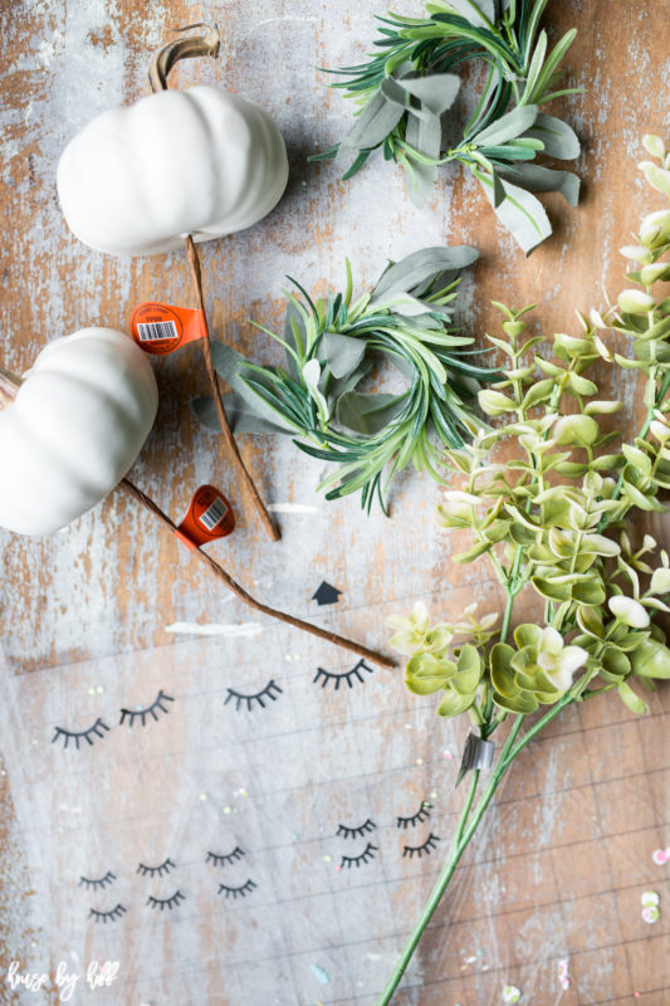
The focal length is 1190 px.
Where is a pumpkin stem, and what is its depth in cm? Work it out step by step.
Location: (220, 403)
Edge pixels: (185, 239), (273, 541)
Size in pixels = sqrt((273 - 185)^2 + (541 - 239)^2) = 315 px
True size: about 14.3 cm
Distance = focal length * true size / size in pixels = 1190 * 14.3 / 315 = 54.0 cm
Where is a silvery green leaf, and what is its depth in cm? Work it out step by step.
Location: (421, 269)
Edge pixels: (372, 291), (475, 248)
Size in pixels = sqrt((475 - 372)^2 + (291 - 248)^2) = 112 px
True size: about 4.8 cm
Distance = focal length * true size / size in pixels = 1190 * 4.8 / 112 = 51.0 cm
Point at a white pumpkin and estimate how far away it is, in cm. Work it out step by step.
Location: (171, 172)
Edge pixels: (60, 198), (282, 145)
Size in pixels = sqrt((282 - 60)^2 + (198 - 145)^2) = 228 px
True size: about 9.6 cm
Distance = focal length * true size / size in pixels = 1190 * 9.6 / 228 = 50.1 cm
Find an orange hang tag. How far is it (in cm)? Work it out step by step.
Location: (166, 327)
Edge pixels: (131, 328), (205, 326)
Size in pixels = sqrt((205 - 131)^2 + (328 - 326)^2) = 74 px
True size: about 3.3 cm
Distance = focal length * true size / size in pixels = 1190 * 3.3 / 74 = 53.1 cm
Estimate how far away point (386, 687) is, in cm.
54.6
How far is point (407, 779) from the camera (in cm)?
54.4
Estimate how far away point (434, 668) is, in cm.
49.8
